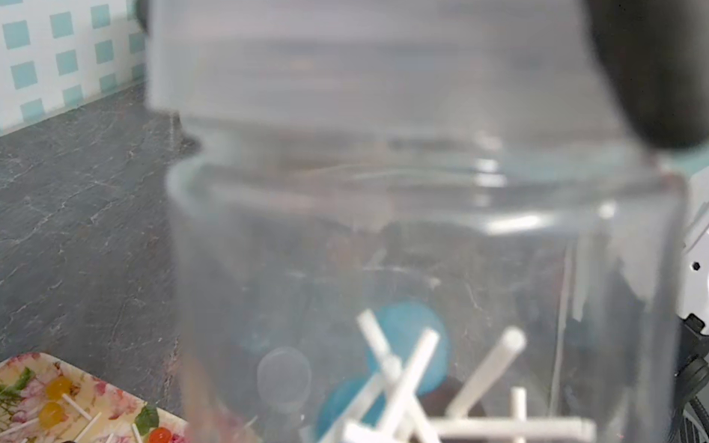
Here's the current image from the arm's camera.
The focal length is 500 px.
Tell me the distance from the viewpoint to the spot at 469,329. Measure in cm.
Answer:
5.8
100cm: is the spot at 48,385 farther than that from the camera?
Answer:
No.
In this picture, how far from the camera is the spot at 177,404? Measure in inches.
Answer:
16.8
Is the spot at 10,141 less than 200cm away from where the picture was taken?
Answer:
Yes.
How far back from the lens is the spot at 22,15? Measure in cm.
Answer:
67.0
